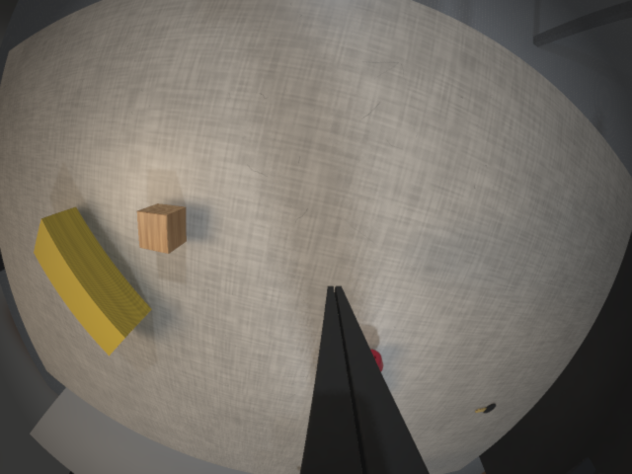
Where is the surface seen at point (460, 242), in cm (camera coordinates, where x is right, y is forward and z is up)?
(11.5, 17.7, -0.4)

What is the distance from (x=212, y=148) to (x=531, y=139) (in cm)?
26.0

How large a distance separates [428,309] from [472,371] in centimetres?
13.3

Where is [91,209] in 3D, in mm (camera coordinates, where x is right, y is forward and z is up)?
(-218, 173, 26)

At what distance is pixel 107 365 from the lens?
0.244 metres

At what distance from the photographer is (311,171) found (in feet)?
0.537

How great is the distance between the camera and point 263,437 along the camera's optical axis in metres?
0.270

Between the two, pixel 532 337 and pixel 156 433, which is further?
pixel 156 433

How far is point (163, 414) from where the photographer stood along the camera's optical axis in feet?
0.887

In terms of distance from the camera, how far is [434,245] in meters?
0.178

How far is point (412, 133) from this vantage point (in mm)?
154

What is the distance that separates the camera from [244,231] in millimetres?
177

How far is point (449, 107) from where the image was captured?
0.479ft

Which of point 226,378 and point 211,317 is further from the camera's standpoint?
point 226,378

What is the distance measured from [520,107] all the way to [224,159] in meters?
0.242

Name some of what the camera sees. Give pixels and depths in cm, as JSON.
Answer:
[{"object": "key", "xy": [487, 409], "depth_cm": 25.3}, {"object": "block", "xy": [162, 227], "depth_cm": 14.8}]

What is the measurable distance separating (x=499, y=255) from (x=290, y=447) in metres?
0.370
